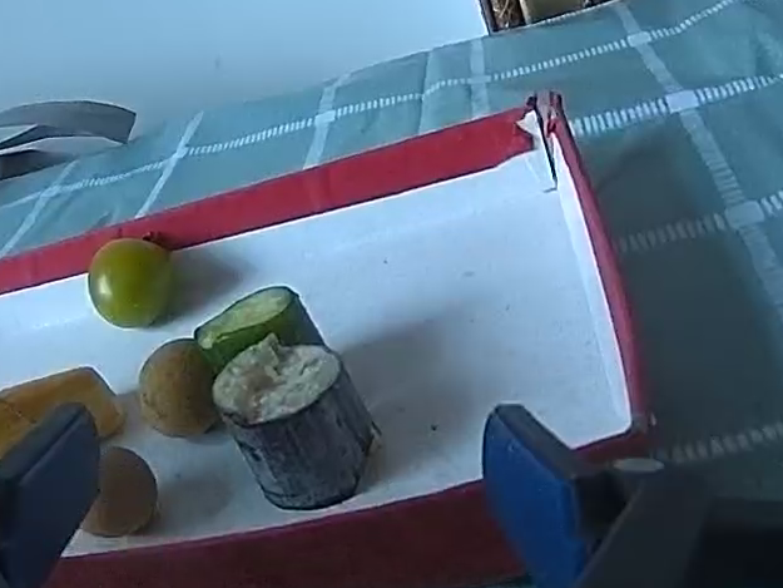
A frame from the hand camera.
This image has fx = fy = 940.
If the robot turned its wrist camera as little as possible so that the green fruit seen at (132,270) just slipped out of view, would it turn right or left?
=> Right
To slip past the green fruit seen at (132,270) without contact, should the gripper travel along the left or right part of the frame?
=> Right
